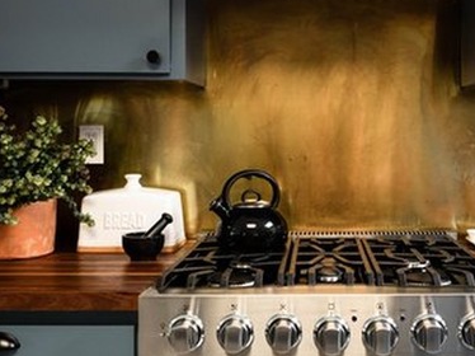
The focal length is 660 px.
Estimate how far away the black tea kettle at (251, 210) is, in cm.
173.7
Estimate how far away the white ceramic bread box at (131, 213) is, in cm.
185.4
